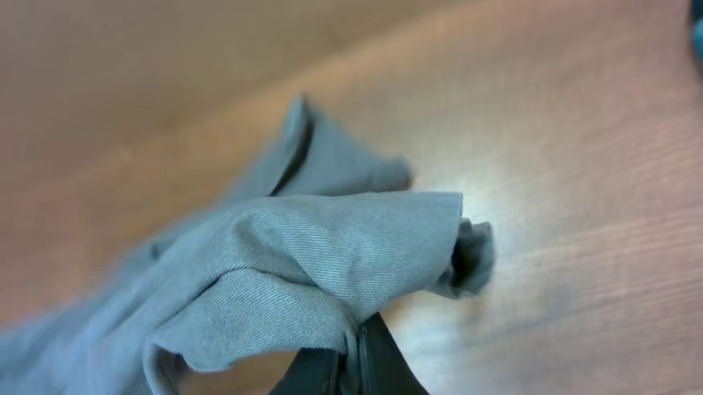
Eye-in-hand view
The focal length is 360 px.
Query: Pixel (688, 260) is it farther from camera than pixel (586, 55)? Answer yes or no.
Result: No
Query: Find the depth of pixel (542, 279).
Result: 0.40 m
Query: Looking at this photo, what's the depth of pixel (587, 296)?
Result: 0.38 m
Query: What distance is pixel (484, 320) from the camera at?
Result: 0.41 m
